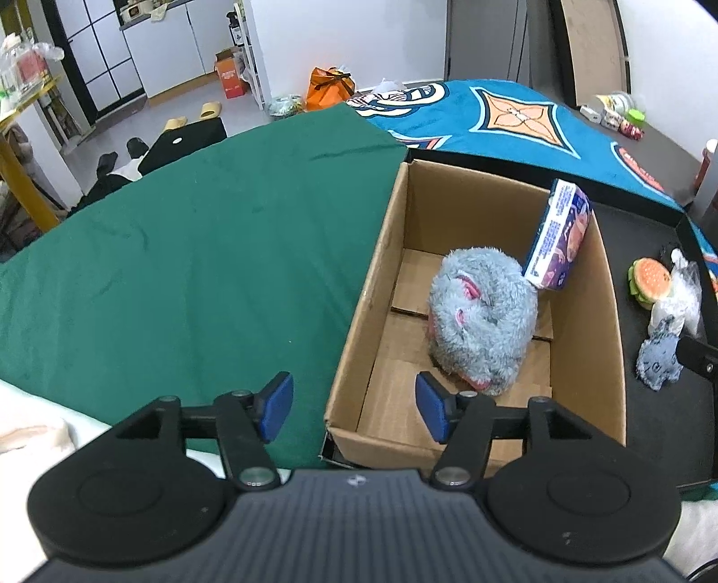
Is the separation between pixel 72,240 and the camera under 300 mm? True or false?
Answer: False.
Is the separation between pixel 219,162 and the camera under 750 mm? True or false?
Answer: True.
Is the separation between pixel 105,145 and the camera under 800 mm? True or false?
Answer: False.
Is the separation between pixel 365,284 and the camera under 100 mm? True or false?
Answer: False.
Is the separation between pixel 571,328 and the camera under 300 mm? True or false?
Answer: True.
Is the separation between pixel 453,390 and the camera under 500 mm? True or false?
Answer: True.
